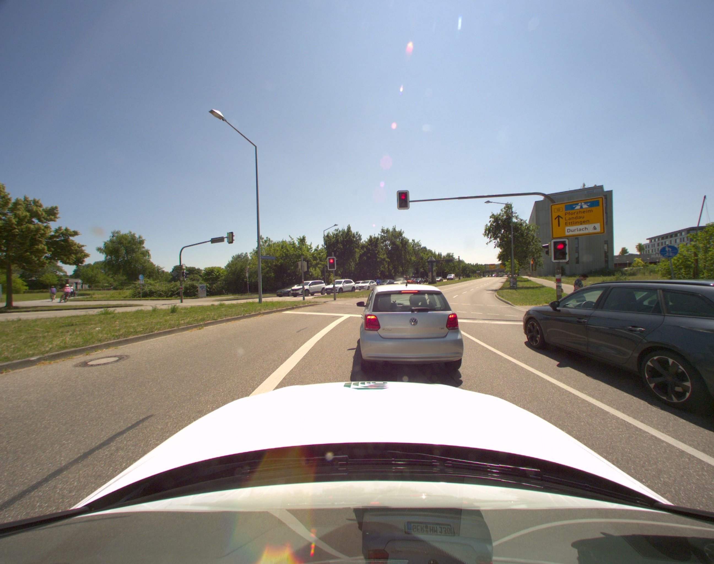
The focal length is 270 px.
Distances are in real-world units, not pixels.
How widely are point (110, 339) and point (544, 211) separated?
15.8 m

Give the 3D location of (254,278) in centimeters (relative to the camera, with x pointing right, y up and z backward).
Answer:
(-1701, 25, -4207)

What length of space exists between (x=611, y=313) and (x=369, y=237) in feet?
168

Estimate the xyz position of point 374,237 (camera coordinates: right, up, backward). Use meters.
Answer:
(2.58, 8.85, -55.57)

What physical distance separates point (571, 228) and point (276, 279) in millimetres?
36411

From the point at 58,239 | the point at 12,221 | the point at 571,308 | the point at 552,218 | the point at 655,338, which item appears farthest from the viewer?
the point at 58,239

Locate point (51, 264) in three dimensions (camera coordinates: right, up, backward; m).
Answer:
(-29.60, 1.49, -25.46)

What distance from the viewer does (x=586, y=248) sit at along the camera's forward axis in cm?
7631

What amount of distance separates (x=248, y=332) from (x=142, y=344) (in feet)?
8.28

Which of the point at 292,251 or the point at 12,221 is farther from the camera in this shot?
the point at 292,251

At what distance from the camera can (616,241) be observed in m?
73.1

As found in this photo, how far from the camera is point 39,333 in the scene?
7.22 meters

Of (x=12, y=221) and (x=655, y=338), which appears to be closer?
(x=655, y=338)

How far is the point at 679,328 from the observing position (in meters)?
3.00

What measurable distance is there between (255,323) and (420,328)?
7.50 metres

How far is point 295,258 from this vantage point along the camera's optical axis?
3640cm

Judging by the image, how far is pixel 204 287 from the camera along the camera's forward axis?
102 ft

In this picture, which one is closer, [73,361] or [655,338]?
[655,338]

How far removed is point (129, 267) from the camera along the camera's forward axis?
47699 mm

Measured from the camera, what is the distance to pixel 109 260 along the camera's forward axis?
4710cm

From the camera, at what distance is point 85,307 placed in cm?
2273

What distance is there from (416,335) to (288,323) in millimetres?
6518

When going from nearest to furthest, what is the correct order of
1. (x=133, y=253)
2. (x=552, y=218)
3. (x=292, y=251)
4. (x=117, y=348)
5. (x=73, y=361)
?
(x=73, y=361), (x=117, y=348), (x=552, y=218), (x=292, y=251), (x=133, y=253)
